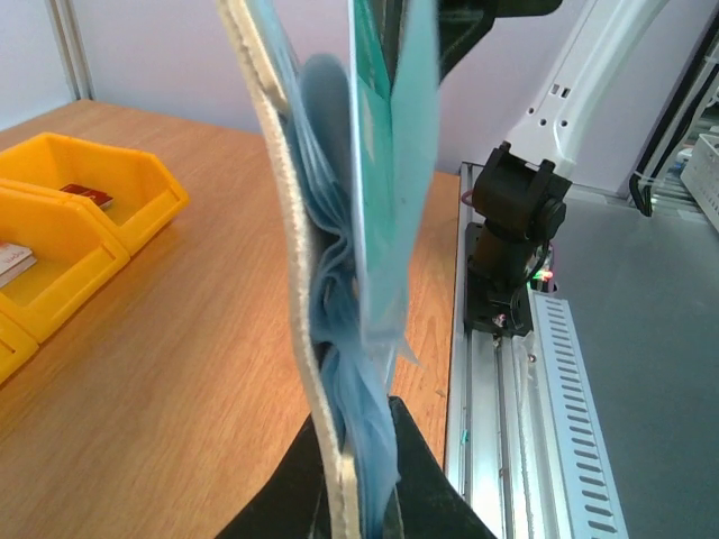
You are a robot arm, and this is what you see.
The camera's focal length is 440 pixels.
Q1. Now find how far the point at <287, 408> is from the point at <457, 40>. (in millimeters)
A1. approx. 302 millimeters

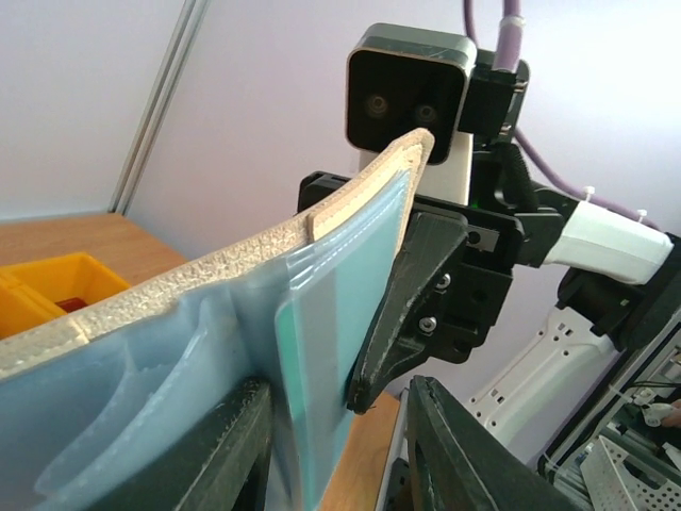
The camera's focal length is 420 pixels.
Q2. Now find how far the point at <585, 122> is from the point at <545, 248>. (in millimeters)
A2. approx. 497 millimeters

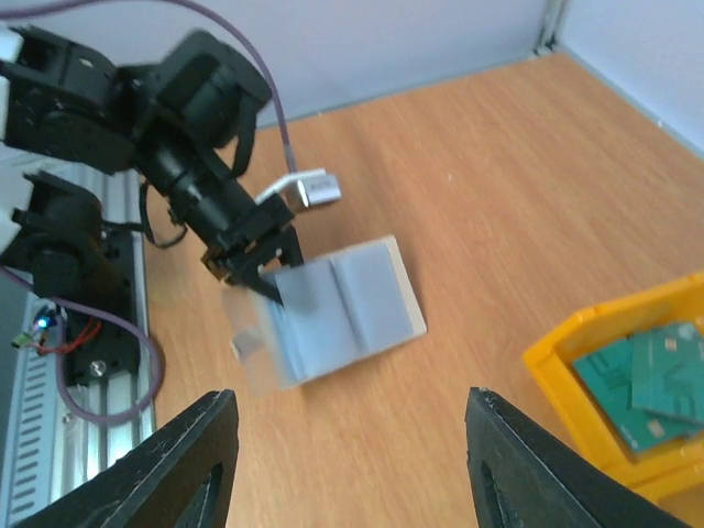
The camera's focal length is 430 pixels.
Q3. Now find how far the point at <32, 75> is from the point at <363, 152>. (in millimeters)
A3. approx. 401 millimeters

